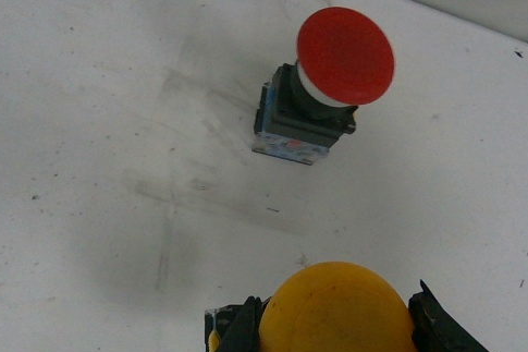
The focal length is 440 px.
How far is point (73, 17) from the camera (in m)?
0.202
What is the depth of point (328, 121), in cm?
18.3
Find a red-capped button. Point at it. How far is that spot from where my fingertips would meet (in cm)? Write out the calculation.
Where the fingertips would meet: at (318, 303), depth ~ 10.0 cm
Red-capped button: at (344, 50), depth ~ 15.4 cm
Forward = object depth - fingertip depth = 15.4 - 10.0 = 5.4 cm
Right of the fingertips ~ 1.4 cm
Down from the fingertips ~ -7.8 cm
Straight-line distance = sqrt(forward**2 + right**2 + down**2) = sqrt(5.4**2 + 1.4**2 + (-7.8)**2) = 9.6 cm
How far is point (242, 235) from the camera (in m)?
0.202
